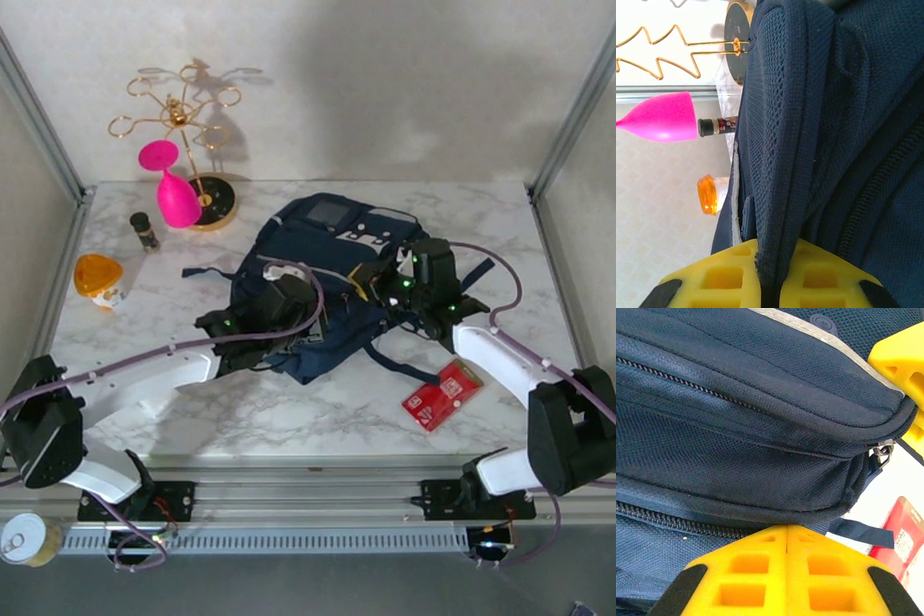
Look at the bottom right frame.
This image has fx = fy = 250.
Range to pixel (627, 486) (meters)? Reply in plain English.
Looking through the camera, pixel (627, 486) is about 0.078 m away.
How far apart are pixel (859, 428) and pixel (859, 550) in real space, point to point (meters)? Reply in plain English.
The segment joining pixel (859, 428) and pixel (859, 550) has a length of 0.267 m.
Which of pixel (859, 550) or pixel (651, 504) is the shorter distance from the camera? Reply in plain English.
Of pixel (859, 550) and pixel (651, 504), the camera is closer to pixel (651, 504).
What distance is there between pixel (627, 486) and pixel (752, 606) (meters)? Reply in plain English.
Measured point to point, pixel (627, 486) and pixel (752, 606) are 0.051 m apart.
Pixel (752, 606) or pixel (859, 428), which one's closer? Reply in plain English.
Out of pixel (859, 428) and pixel (752, 606), closest to the camera is pixel (752, 606).
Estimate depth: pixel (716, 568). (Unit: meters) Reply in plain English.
Pixel (716, 568) sits 0.063 m from the camera.
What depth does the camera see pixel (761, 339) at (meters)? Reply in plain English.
The camera sees pixel (761, 339) at a depth of 0.092 m.
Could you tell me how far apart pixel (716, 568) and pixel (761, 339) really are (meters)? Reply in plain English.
A string stretched from pixel (716, 568) to pixel (761, 339) would measure 0.077 m.
